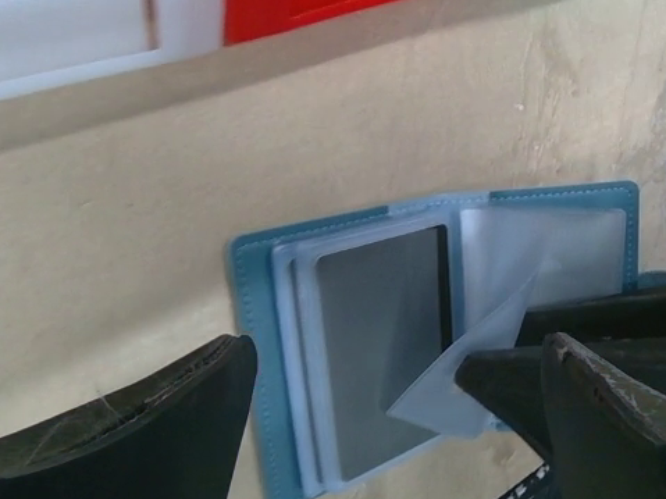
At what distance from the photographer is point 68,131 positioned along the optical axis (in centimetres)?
16.6

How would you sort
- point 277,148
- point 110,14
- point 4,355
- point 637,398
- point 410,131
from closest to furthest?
point 637,398, point 110,14, point 4,355, point 277,148, point 410,131

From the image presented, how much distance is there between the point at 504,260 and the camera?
231mm

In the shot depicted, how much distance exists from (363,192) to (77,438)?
0.455ft

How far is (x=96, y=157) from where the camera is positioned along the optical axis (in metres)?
0.170

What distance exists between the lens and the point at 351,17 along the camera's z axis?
7.64 inches

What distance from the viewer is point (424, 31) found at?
0.207m

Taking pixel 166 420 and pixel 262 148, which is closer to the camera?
pixel 166 420

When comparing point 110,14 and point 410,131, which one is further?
point 410,131

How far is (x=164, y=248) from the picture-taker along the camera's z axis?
0.183 metres

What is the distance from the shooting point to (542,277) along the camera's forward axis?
0.769ft

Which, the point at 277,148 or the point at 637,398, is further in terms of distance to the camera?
the point at 277,148

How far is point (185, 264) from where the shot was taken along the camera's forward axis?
0.613ft

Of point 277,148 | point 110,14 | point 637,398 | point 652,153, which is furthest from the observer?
point 652,153

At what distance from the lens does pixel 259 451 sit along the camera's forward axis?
210 millimetres

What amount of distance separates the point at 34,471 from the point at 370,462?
0.563 feet

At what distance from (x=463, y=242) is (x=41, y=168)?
137 mm

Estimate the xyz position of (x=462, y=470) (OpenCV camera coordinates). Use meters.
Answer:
(0.058, 0.099, 0.262)

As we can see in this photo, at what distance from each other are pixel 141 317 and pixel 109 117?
0.187ft

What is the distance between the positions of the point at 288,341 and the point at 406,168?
0.074m

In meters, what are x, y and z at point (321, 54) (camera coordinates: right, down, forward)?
(-0.003, -0.062, 0.192)

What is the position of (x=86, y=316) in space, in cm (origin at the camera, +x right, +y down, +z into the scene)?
(-6.7, 1.9, 17.7)

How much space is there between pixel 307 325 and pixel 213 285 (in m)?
0.032
